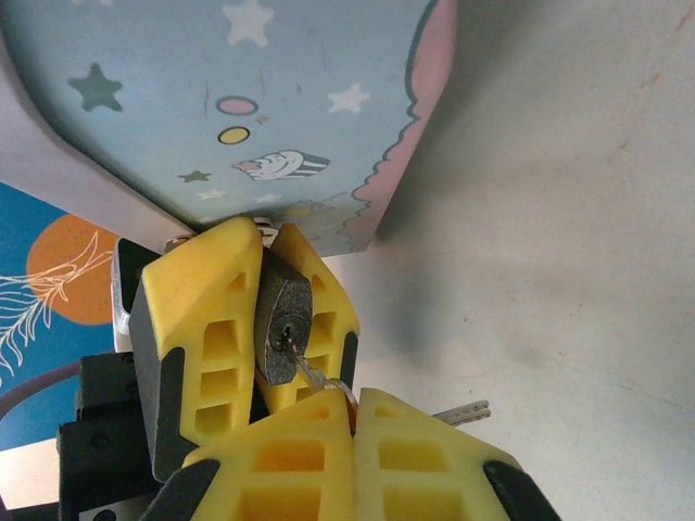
- Seen from the camera, which is farther off, the small dark padlock located at column 283, row 327 or the point at column 203, row 107?
- the small dark padlock located at column 283, row 327
- i need the depth for the thin silvery key located at column 310, row 372
(in centimetres)
- 12.1 centimetres
- Calculate the distance from the point at column 88, row 479 to the small dark padlock located at column 283, row 327. (in centimetres)
- 8.1 centimetres
